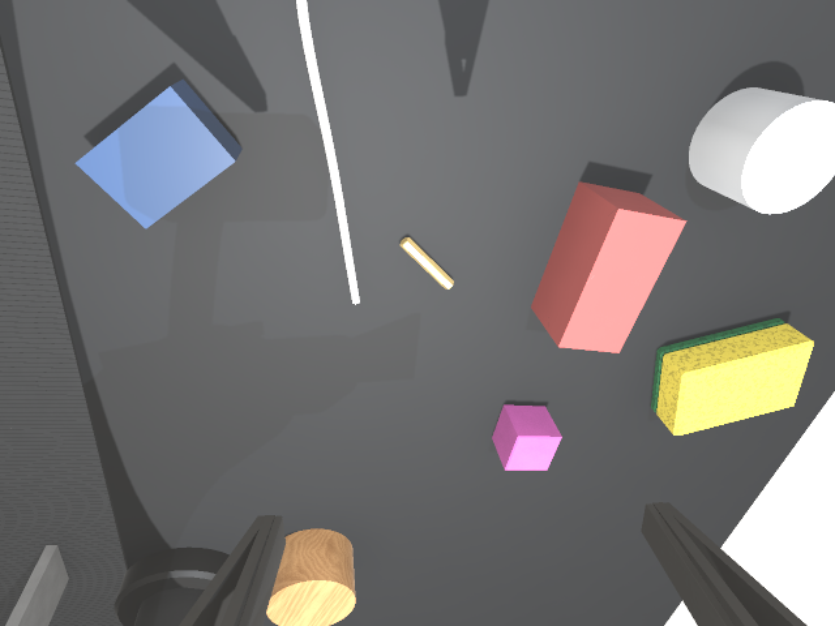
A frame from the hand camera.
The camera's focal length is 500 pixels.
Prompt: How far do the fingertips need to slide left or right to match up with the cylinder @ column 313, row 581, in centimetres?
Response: 7.3 centimetres left

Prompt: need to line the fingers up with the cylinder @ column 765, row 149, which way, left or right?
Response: Right

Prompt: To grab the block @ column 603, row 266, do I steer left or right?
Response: Right

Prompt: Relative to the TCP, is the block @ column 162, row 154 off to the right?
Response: No

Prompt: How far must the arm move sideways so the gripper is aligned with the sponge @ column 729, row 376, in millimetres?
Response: 188 millimetres right

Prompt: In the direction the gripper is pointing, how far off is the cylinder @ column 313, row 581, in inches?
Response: 7.0 inches

